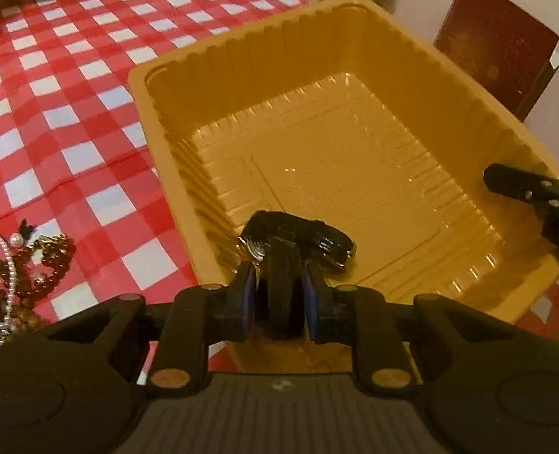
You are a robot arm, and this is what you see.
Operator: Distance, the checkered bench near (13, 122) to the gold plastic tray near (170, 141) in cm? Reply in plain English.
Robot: The distance of the checkered bench near (13, 122) from the gold plastic tray near (170, 141) is about 17.1 centimetres.
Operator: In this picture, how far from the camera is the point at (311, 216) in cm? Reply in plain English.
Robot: The point at (311, 216) sits 25.3 centimetres from the camera.
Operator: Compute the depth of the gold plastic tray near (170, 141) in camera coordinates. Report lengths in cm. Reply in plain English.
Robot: In camera coordinates, the gold plastic tray near (170, 141) has a depth of 22.0 centimetres.
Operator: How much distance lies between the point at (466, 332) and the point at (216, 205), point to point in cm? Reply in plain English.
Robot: Straight-line distance, the point at (466, 332) to the point at (216, 205): 19.1 centimetres.
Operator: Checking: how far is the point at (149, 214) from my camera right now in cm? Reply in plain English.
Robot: Measured from the camera, the point at (149, 214) is 24.3 centimetres away.
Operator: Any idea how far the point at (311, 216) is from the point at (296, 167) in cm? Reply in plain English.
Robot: Going straight from the point at (311, 216) to the point at (296, 167) covers 4.2 centimetres.
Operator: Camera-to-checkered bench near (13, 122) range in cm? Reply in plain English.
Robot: The checkered bench near (13, 122) has a depth from the camera of 25.8 centimetres.
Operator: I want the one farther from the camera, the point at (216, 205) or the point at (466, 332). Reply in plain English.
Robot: Of the point at (216, 205) and the point at (466, 332), the more remote from the camera is the point at (216, 205).
